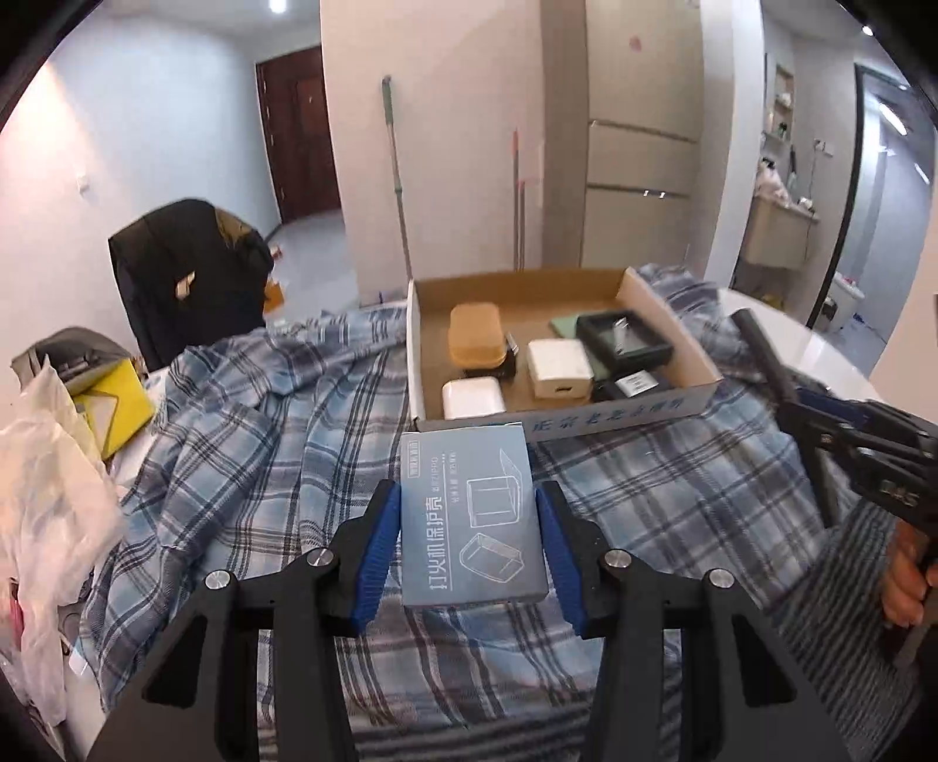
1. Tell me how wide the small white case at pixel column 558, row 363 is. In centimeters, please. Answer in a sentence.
The small white case at pixel column 558, row 363 measures 5 cm across.
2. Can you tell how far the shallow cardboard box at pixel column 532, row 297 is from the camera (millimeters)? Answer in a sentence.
The shallow cardboard box at pixel column 532, row 297 is at a depth of 373 mm.
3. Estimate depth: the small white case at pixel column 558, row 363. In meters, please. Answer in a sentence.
The camera sees the small white case at pixel column 558, row 363 at a depth of 0.28 m.
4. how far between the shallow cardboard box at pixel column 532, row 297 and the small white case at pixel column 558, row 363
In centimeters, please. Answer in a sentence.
Going straight from the shallow cardboard box at pixel column 532, row 297 to the small white case at pixel column 558, row 363 covers 12 cm.
